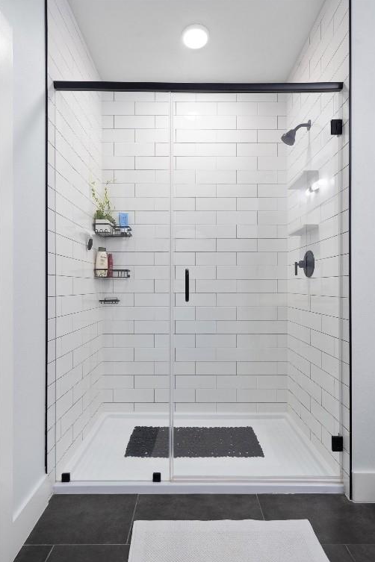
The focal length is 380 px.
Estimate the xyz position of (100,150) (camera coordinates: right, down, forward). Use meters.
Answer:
(-0.50, -0.75, 2.16)

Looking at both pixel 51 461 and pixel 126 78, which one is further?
pixel 126 78

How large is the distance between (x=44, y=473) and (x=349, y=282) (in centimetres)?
183

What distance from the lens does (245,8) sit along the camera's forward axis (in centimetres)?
231

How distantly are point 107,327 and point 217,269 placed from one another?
716 mm

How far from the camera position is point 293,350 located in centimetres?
215

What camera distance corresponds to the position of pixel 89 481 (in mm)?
2004

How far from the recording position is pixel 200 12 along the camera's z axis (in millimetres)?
2345

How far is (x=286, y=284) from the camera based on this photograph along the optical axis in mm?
2114

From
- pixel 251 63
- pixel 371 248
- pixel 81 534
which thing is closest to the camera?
pixel 81 534

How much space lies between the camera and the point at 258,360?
2131mm

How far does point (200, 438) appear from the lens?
2.10 meters

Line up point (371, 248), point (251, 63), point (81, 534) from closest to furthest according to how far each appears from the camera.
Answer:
1. point (81, 534)
2. point (371, 248)
3. point (251, 63)

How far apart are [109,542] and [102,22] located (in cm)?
287

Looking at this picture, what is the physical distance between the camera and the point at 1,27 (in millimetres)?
1411

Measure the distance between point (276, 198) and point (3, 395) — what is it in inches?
64.1

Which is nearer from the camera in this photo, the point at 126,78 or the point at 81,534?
the point at 81,534

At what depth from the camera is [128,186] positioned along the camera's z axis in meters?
2.12

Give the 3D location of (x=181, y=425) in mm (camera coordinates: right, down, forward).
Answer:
(-35, 802, 2099)

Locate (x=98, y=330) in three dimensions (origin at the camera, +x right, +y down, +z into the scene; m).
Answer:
(-0.51, 0.29, 2.19)

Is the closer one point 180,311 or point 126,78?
point 180,311

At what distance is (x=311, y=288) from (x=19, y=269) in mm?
1525

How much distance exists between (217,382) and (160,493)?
0.64 metres
